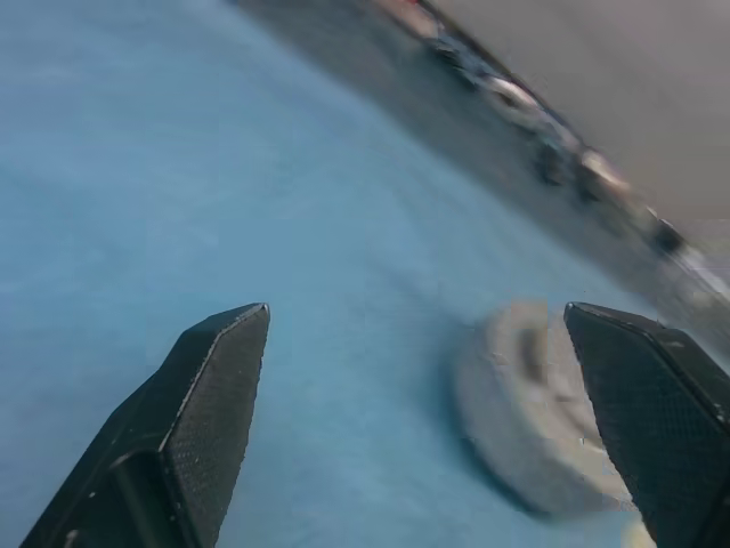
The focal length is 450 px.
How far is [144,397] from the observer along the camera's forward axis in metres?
0.066

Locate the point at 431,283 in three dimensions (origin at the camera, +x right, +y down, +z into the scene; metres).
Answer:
(0.040, 0.004, 0.277)

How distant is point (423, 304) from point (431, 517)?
11.8cm

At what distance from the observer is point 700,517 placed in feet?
0.208

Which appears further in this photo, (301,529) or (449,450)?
(449,450)

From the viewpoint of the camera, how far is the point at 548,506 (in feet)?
0.589

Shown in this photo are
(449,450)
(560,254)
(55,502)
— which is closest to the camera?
(55,502)

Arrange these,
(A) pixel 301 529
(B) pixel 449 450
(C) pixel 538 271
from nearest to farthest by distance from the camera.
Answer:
(A) pixel 301 529, (B) pixel 449 450, (C) pixel 538 271

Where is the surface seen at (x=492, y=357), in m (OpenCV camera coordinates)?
(0.051, 0.032, 0.181)

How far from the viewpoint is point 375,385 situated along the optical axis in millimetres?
193

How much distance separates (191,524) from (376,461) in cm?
11.3

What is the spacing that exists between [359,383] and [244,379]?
106 millimetres

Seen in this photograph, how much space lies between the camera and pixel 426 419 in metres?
0.196

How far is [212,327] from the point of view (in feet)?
0.264

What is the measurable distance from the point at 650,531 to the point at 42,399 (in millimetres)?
144

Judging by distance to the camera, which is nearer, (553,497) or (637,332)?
(637,332)

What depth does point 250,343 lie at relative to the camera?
0.093m

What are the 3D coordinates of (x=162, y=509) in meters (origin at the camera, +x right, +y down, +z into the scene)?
(-0.028, 0.032, 0.061)

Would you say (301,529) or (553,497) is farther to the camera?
(553,497)

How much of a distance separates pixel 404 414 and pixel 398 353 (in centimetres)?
3.3

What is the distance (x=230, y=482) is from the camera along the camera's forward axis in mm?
79

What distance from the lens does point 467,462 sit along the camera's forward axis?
19.3 centimetres
